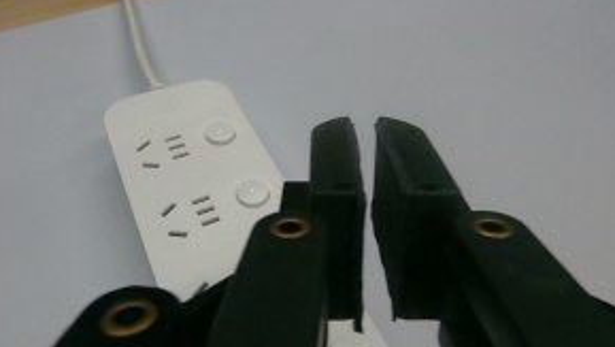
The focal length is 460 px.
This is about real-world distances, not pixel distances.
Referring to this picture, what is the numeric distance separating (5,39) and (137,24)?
9.3 centimetres

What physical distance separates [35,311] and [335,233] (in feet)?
0.58

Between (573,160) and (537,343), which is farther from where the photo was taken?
(573,160)

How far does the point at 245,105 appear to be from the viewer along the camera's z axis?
0.984 ft

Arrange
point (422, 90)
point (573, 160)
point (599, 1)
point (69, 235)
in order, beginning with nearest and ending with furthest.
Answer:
point (69, 235), point (573, 160), point (422, 90), point (599, 1)

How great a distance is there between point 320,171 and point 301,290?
0.103 ft

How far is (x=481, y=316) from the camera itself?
65mm

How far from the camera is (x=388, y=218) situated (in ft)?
0.30

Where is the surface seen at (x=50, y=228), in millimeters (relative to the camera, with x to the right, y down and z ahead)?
(-126, 27, 233)

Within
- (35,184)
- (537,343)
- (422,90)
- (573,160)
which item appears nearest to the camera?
(537,343)

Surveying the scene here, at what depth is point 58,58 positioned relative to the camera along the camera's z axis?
0.33m

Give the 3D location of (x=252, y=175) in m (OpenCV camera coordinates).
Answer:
(-0.026, 0.001, 0.220)

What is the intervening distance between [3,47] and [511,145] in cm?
35.0

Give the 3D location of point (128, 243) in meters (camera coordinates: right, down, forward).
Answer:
(-0.087, 0.034, 0.228)

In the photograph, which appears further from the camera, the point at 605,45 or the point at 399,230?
the point at 605,45

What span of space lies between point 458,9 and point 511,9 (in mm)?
50

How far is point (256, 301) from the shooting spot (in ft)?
0.20

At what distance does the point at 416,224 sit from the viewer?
8.1 centimetres

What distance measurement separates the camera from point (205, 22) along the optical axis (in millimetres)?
364

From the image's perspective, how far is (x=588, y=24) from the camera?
390 mm

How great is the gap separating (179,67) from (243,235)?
17.2 centimetres

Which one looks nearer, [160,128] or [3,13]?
[160,128]

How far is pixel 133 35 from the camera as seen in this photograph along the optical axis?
32.3cm
